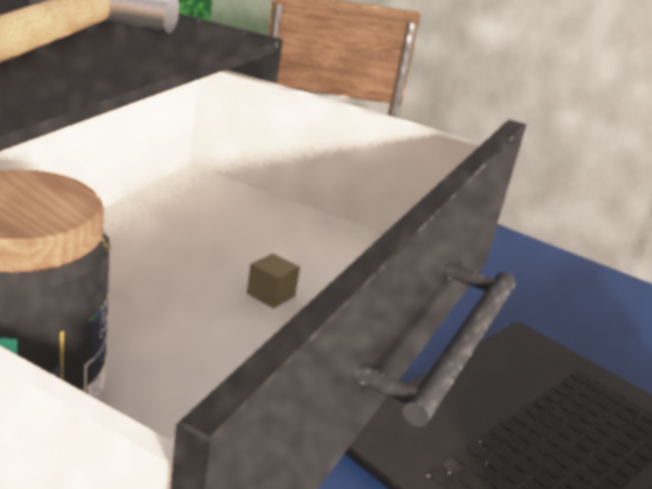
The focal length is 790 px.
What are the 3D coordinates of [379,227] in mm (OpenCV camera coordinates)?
(38, -12, 581)

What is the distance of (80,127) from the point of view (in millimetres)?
495

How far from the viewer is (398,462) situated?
2.342ft

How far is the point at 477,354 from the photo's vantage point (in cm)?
88.3

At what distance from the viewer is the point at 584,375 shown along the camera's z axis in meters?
0.881

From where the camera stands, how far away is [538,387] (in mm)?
848

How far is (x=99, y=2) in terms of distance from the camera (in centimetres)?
53.3

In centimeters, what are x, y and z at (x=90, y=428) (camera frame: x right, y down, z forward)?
(-7.6, 5.9, 24.8)

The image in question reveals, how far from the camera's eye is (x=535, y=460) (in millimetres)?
748

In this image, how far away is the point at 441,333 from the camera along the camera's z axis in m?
0.928

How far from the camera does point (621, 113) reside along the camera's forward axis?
8.819 feet
